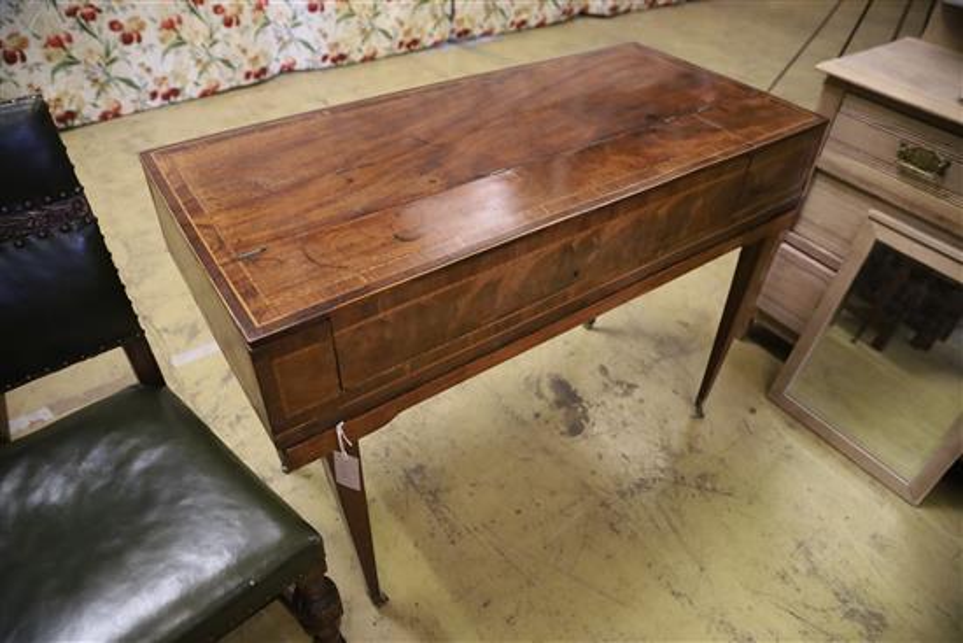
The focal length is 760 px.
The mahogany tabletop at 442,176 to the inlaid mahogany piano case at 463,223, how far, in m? 0.149 m
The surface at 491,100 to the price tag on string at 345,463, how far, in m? 0.732 m
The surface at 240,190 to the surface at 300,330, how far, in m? 0.333 m
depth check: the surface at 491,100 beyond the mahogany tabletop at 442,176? yes
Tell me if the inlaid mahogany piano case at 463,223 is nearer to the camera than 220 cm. yes
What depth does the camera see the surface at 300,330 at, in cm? 93.1 cm
